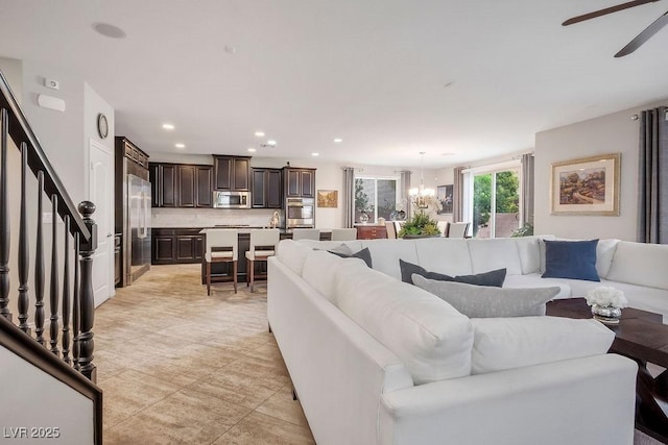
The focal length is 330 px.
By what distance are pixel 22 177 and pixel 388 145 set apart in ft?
20.8

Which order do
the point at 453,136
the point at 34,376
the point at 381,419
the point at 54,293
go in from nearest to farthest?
1. the point at 381,419
2. the point at 34,376
3. the point at 54,293
4. the point at 453,136

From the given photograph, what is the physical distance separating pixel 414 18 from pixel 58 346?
13.0ft

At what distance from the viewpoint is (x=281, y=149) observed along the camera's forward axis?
7543mm

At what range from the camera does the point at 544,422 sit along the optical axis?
1017 mm

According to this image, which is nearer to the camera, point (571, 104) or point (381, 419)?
point (381, 419)

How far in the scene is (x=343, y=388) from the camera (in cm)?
120

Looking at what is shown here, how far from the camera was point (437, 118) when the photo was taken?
4.98m

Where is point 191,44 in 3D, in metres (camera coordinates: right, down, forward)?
(-1.23, -1.54, 2.86)

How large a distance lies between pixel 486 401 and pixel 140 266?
21.3 feet

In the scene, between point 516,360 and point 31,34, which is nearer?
point 516,360

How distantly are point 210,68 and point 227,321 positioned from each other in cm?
267

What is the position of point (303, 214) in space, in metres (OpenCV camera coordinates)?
(-0.78, -0.21, 8.45)

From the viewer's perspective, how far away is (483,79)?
3580mm

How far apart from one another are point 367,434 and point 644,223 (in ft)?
17.5

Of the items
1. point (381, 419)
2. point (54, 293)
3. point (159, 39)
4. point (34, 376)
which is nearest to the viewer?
point (381, 419)

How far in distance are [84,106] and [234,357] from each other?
10.7ft

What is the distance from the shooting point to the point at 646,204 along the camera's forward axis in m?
4.37

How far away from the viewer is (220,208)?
27.2 feet

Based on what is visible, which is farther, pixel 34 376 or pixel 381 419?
pixel 34 376

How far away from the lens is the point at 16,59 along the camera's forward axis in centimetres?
326

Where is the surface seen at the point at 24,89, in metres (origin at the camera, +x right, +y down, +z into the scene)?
(-3.05, -1.32, 3.28)

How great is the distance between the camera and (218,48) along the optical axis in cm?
294
